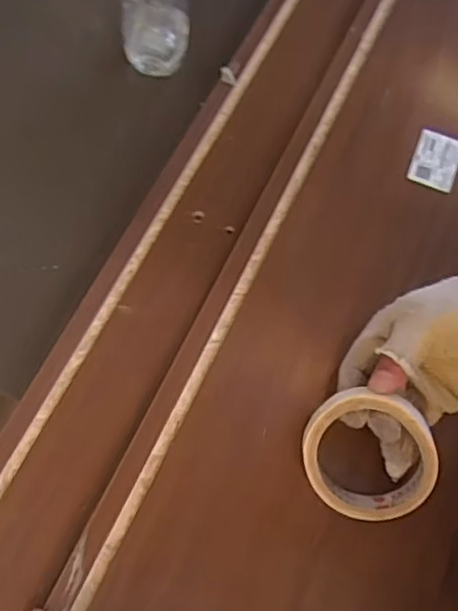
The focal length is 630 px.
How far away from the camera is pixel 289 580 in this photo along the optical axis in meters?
0.468

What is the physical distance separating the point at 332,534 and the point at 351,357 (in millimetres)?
134

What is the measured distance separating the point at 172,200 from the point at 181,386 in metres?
0.181

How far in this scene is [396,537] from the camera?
0.492 meters

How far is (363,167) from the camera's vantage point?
695 millimetres

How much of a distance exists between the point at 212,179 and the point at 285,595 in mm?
359

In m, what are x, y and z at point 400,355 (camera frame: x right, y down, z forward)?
(0.119, 0.035, 0.443)

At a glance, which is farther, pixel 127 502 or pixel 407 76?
pixel 407 76

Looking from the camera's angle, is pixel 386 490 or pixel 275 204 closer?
pixel 386 490

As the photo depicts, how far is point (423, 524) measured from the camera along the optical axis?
49.9 cm

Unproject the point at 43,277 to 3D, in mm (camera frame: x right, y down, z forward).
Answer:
(-207, -31, 695)

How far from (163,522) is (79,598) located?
77 mm

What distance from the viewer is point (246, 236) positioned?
0.562 meters

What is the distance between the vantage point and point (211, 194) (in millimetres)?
586

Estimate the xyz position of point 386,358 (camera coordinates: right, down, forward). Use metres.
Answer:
(0.112, 0.038, 0.455)

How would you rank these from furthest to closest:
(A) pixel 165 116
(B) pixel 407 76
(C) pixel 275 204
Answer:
(A) pixel 165 116 → (B) pixel 407 76 → (C) pixel 275 204

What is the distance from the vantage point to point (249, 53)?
64.3 cm

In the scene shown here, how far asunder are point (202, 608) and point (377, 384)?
0.203 metres

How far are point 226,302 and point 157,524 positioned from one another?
0.186 meters

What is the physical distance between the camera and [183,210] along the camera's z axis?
1.884 ft

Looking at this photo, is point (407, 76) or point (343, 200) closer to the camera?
point (407, 76)

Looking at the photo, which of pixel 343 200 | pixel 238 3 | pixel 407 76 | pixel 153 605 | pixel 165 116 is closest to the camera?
pixel 153 605

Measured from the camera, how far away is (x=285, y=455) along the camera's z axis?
1.649 feet
